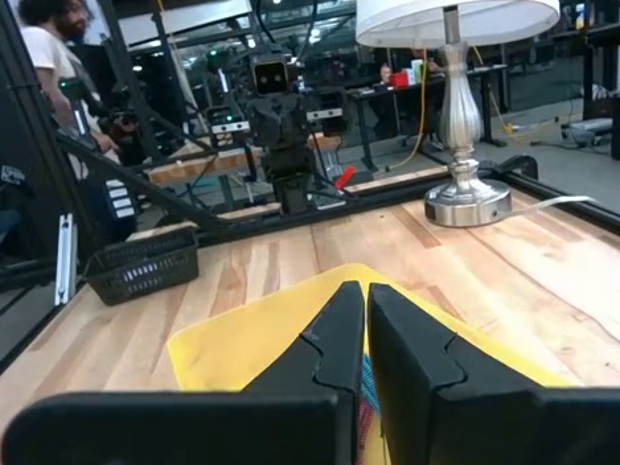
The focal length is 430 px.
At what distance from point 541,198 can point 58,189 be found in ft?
2.45

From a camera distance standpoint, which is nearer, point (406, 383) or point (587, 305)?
point (406, 383)

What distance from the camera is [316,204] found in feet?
2.54

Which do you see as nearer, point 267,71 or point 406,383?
point 406,383

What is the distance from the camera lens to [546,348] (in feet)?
1.12

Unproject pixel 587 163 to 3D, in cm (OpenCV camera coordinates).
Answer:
(226.8, -56.7, 338.6)

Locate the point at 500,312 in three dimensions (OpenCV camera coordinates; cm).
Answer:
(18.1, 7.6, 40.1)

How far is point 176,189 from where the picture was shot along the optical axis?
176.5 centimetres

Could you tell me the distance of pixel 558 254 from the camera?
477mm

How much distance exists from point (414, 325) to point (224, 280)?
1.799ft

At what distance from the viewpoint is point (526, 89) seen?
16.762 feet

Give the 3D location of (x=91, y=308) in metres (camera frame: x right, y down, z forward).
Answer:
(-0.302, 0.106, 0.611)

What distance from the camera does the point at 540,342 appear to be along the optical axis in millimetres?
350

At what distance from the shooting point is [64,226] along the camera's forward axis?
0.71 m

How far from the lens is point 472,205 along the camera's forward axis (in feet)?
1.93

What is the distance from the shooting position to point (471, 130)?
595 mm

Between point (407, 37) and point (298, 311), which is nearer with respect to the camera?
point (298, 311)

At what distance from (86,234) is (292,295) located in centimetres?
48.5

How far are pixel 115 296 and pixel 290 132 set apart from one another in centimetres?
32.5

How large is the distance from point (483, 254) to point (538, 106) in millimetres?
5621

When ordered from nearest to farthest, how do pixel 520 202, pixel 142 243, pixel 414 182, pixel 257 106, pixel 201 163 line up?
1. pixel 257 106
2. pixel 520 202
3. pixel 142 243
4. pixel 414 182
5. pixel 201 163

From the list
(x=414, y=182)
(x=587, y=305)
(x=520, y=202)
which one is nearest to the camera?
(x=587, y=305)

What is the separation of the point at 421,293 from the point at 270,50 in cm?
39.3
